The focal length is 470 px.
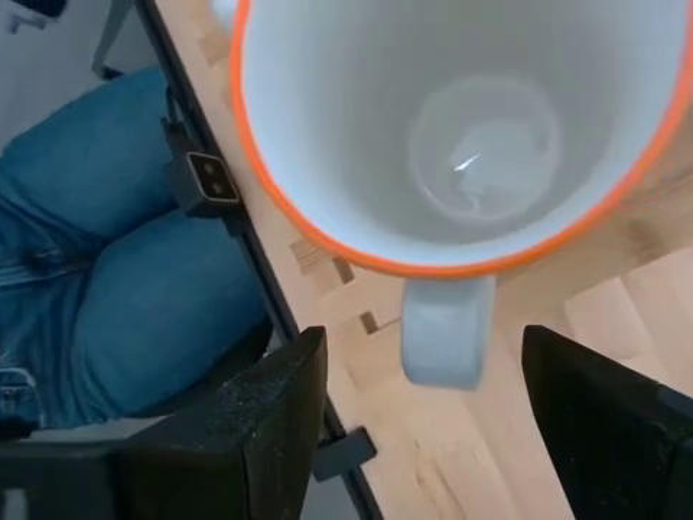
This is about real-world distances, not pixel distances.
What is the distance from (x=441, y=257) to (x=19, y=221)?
629 millimetres

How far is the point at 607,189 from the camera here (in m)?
0.074

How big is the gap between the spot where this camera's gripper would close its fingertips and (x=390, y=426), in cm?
29.1

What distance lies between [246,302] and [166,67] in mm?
293

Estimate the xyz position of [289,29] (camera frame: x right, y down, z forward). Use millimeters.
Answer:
(-12, -48, 99)

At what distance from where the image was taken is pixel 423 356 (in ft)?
0.318

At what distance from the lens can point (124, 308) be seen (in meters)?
0.580

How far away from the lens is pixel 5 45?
5.166 ft

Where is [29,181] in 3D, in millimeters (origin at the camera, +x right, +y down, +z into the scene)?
(-378, -94, 587)

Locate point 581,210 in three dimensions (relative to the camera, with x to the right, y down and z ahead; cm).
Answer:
(4.0, -0.8, 7.5)

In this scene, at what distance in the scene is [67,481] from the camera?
0.037m

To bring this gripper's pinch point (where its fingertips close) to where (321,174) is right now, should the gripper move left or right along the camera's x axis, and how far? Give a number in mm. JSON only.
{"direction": "left", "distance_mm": 25}

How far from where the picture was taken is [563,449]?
8.4cm

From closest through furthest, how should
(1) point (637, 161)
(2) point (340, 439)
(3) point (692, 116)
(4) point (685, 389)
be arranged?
(1) point (637, 161) → (3) point (692, 116) → (4) point (685, 389) → (2) point (340, 439)

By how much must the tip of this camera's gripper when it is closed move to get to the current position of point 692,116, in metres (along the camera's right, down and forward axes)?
(0.106, -0.072, 0.050)

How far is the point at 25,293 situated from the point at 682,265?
647 millimetres

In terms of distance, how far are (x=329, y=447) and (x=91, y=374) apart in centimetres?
34.9

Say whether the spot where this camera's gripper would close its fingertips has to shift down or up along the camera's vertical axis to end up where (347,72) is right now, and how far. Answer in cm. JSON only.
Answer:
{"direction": "up", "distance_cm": 6.4}

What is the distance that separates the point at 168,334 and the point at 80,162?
0.767 ft

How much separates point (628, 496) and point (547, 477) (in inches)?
12.43

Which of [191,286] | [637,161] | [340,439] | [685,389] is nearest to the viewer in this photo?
[637,161]

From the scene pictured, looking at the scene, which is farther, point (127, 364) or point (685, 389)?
point (127, 364)

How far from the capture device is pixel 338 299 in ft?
0.676

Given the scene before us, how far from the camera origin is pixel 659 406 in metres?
0.063

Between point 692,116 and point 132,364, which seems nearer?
point 692,116

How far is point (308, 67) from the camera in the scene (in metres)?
0.104

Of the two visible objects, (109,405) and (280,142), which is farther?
(109,405)
